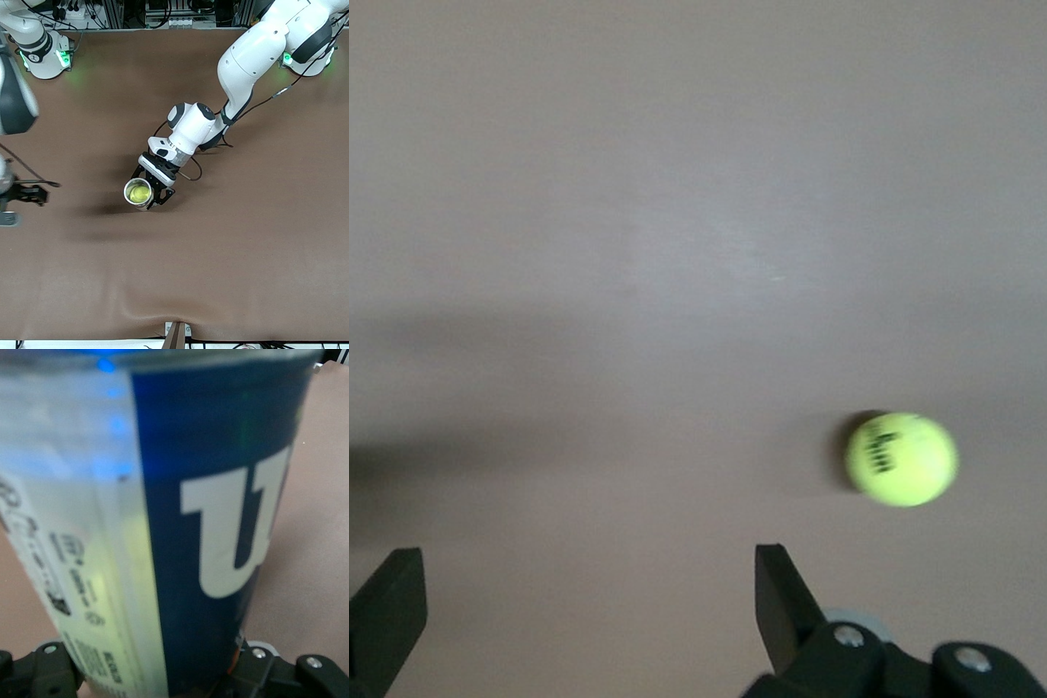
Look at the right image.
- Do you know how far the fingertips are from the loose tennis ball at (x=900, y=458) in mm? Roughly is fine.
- 300 millimeters.
